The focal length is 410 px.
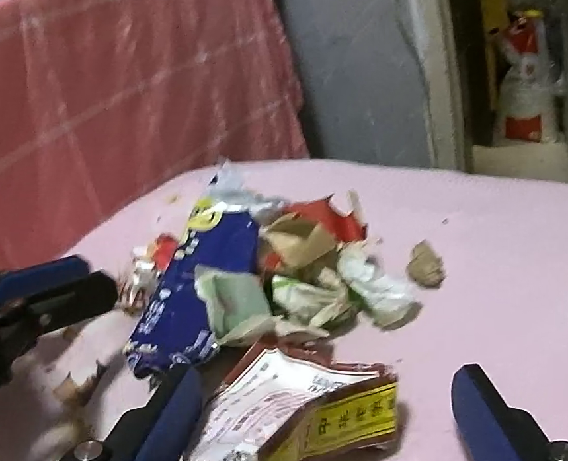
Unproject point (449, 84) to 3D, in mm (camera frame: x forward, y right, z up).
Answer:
(606, 269, 248)

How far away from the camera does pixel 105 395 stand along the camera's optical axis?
0.536 ft

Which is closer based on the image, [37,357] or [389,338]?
[389,338]

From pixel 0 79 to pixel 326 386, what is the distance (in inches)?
13.84

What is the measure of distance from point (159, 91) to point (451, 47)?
0.46 m

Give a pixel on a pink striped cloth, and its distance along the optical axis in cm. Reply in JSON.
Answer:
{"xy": [95, 86], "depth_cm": 35.7}

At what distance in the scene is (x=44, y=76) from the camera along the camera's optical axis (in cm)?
30.7

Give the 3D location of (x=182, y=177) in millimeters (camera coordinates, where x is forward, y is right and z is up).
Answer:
(385, -99, 52)

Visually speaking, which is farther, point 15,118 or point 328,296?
point 15,118

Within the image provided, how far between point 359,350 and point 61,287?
0.13 meters

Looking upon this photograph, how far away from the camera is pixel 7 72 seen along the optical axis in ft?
0.90

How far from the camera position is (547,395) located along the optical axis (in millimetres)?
110

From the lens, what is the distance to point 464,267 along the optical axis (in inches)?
7.21

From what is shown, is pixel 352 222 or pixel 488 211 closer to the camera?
pixel 352 222

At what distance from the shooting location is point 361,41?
0.62m

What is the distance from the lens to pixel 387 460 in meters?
0.11

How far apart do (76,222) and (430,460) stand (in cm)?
36.6

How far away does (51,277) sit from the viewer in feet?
0.61
